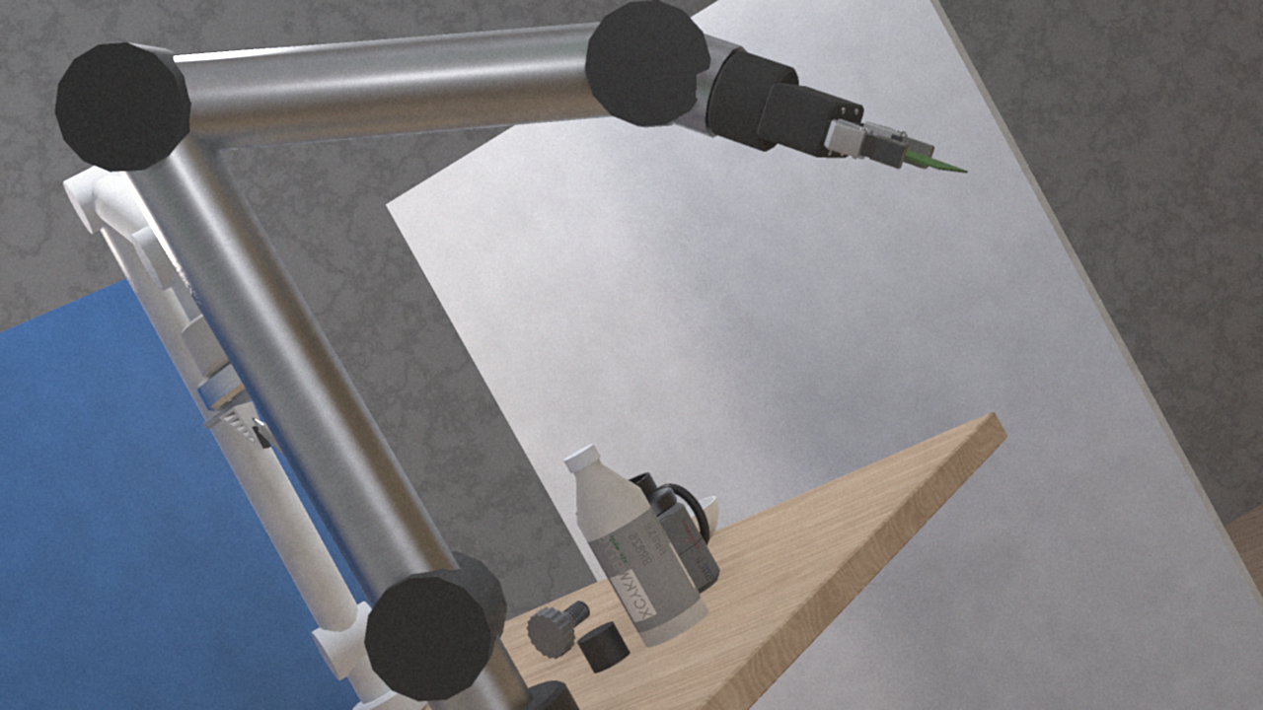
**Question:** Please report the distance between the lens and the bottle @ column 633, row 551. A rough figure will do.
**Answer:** 1.9 meters

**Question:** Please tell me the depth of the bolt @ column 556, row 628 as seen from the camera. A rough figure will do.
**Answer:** 2.1 meters

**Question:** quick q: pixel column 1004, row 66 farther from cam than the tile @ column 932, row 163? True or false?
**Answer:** True

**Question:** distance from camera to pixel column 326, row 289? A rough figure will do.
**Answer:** 4.5 meters

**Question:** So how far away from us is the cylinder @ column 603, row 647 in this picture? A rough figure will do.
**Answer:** 1.9 meters

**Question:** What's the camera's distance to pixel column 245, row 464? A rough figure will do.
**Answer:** 2.1 meters

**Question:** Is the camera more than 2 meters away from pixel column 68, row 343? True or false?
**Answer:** True

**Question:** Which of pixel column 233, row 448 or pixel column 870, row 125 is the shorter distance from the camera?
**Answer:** Pixel column 870, row 125

